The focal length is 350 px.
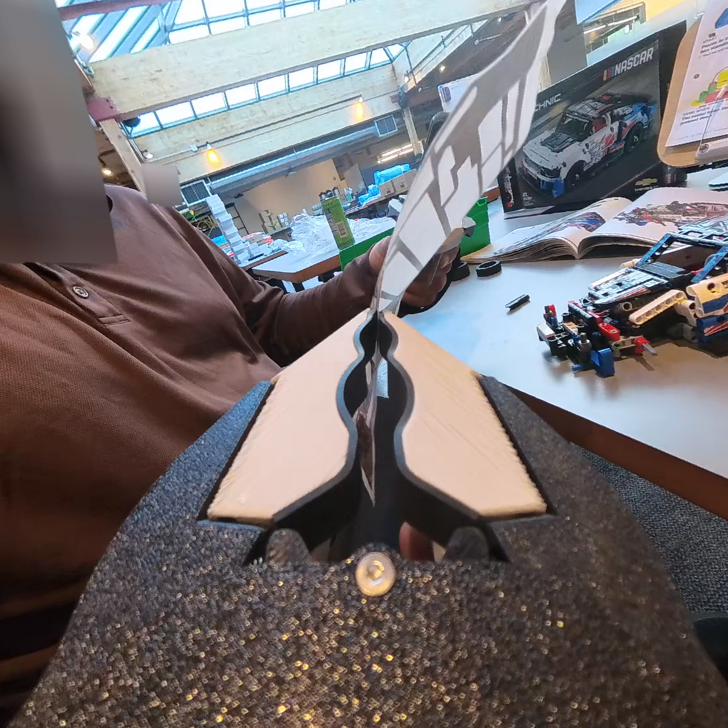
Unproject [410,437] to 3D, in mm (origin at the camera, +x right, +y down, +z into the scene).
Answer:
(11, 16, 79)

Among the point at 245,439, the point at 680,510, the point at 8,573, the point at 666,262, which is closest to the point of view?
the point at 245,439

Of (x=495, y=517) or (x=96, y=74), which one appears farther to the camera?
(x=96, y=74)

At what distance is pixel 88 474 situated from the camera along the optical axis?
0.794 feet

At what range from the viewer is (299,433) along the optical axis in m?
0.081

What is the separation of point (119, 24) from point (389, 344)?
694.2 centimetres

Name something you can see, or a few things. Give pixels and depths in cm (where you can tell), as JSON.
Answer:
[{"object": "brown shirt", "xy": [117, 337], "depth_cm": 29.0}, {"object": "sticker sheet", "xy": [471, 132], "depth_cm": 11.5}, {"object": "open instruction booklet", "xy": [594, 229]}, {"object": "black tyre", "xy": [486, 270], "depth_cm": 59.4}, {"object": "white table", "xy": [572, 389], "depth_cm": 27.9}, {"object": "small black pin", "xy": [516, 303], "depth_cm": 44.7}]

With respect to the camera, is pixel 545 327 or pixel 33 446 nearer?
pixel 33 446

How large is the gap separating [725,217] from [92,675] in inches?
17.52

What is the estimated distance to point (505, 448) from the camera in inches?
3.01

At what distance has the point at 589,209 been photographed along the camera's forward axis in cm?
58.0

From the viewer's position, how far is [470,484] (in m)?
0.069

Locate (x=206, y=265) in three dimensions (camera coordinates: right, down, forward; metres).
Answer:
(-0.203, -0.129, 0.458)

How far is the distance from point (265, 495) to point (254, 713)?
0.031 meters

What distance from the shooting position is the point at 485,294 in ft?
1.744

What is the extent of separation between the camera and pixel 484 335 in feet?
1.364

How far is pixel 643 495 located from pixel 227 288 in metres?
1.045

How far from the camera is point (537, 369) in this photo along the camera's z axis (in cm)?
32.1
